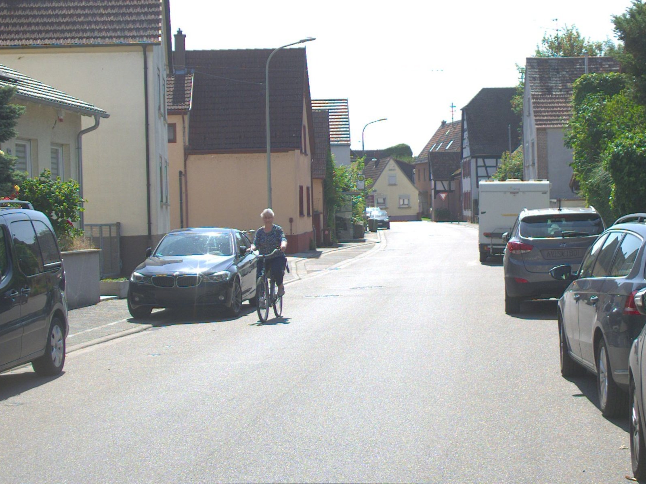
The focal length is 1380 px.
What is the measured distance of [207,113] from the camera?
2347 inches

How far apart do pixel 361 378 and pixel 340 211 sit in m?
58.6

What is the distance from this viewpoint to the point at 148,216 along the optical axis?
129ft

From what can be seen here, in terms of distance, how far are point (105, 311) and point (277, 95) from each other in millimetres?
36579

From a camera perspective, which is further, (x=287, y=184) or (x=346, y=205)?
(x=346, y=205)

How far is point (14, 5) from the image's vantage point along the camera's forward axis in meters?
39.9

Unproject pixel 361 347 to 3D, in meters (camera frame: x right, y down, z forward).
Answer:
(0.47, 1.27, 16.83)

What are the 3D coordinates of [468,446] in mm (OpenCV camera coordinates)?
(977, 1365, 9308)

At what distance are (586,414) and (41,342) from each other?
18.3ft

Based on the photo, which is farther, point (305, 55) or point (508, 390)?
point (305, 55)

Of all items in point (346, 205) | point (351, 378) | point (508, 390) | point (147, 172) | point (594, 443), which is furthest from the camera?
point (346, 205)

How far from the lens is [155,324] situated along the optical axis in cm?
2217

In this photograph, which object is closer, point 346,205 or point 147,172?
point 147,172

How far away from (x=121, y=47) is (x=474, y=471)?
32026 millimetres

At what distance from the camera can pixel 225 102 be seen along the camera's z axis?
197 ft

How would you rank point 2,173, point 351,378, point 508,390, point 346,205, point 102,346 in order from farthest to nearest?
1. point 346,205
2. point 2,173
3. point 102,346
4. point 351,378
5. point 508,390

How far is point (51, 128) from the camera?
1218 inches

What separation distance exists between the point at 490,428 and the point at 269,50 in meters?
52.7

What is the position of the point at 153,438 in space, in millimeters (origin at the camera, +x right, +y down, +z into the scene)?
(-1220, 1403, 9944)

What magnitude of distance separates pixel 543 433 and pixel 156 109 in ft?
99.9

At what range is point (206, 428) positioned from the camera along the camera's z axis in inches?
405

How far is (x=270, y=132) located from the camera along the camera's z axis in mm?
58877

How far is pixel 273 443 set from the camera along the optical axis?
943cm
